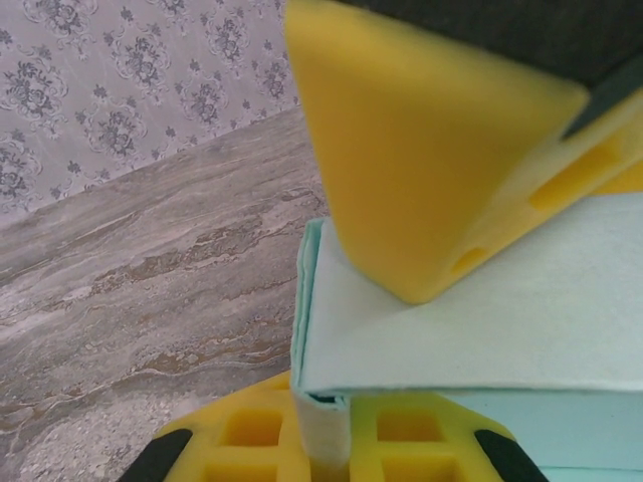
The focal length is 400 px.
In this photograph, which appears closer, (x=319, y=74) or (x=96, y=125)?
(x=319, y=74)

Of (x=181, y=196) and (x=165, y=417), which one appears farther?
(x=181, y=196)

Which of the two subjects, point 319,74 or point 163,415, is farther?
point 163,415

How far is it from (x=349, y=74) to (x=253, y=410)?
58 mm

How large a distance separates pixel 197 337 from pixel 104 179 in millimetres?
337

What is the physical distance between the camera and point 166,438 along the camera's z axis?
2.38 inches

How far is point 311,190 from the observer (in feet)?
1.06

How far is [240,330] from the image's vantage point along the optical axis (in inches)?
7.89

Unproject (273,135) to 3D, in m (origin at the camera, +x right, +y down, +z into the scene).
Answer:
(-0.062, -0.125, 0.462)

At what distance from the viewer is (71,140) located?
1.369 ft

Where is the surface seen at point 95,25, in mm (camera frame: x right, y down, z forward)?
(-238, -223, 403)

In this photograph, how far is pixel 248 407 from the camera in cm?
7.1

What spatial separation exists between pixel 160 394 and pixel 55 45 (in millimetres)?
387

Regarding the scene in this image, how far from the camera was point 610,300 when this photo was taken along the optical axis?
54 mm

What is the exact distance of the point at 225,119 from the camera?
1.751 feet

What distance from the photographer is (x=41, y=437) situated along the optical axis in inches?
6.48

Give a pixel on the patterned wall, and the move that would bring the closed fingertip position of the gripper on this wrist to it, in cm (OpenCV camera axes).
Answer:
(122, 90), offset (-22.9, -20.3, 34.3)

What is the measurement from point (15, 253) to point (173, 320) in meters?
0.19
